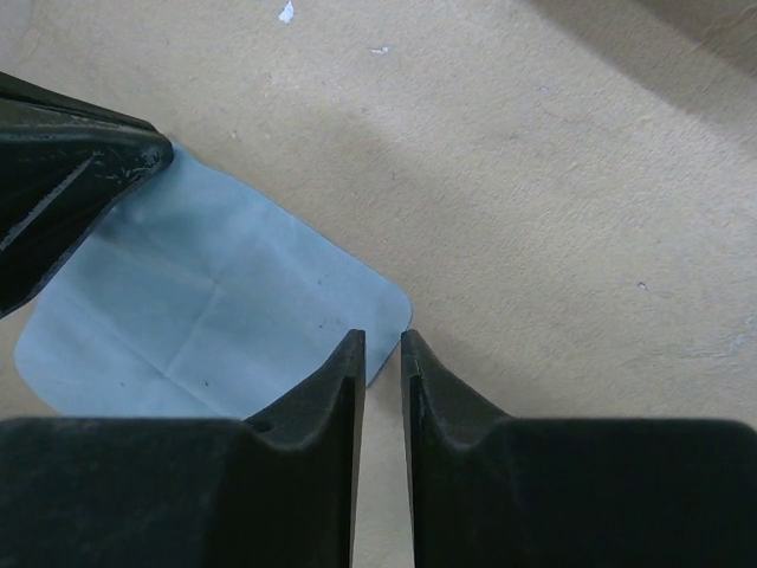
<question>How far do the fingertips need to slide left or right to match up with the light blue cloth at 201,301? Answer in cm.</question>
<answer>7.2cm left</answer>
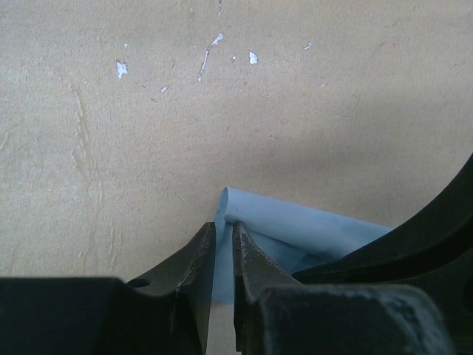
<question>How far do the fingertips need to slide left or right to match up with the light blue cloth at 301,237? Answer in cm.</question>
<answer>4.1cm right</answer>
